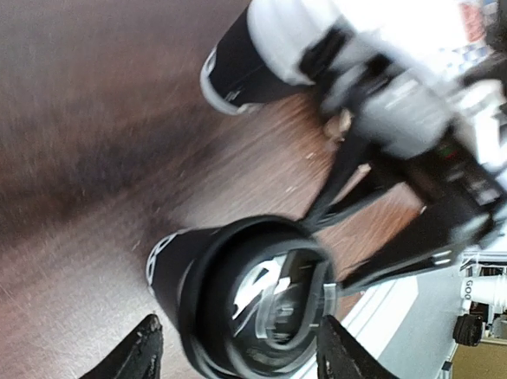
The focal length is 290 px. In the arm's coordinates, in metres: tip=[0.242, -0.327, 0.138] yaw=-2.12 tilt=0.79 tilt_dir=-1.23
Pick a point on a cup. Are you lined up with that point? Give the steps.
Cup: pixel (251, 305)
Where the gripper would land if it went straight down: (227, 324)
Gap right in the picture ≈ 0.012 m
Gap up in the picture ≈ 0.006 m
Picture right, in the arm's axes = (cos(yaw), sin(yaw)) = (cos(-2.12), sin(-2.12)) = (-0.522, -0.853)
Picture up, in the arm's axes = (-sin(yaw), cos(yaw)) = (0.853, -0.522)
Move = gap right × picture right + gap up × picture up = 0.012 × (-0.522, -0.853) + 0.006 × (0.853, -0.522) = (-0.001, -0.013) m
Target = tip + move = (0.242, -0.327) + (-0.001, -0.013) = (0.241, -0.340) m
Distance to move = √((-0.001)² + (-0.013)²) = 0.013 m
Lined up (within 0.02 m)? 0.013 < 0.02, so yes
